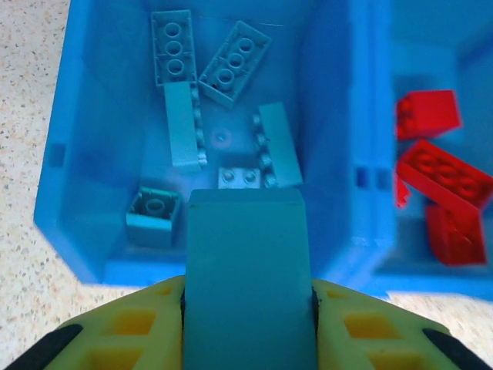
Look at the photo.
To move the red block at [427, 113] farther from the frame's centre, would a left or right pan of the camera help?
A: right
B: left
B: left
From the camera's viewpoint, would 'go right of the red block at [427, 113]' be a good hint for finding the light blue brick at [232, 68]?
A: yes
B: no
B: no
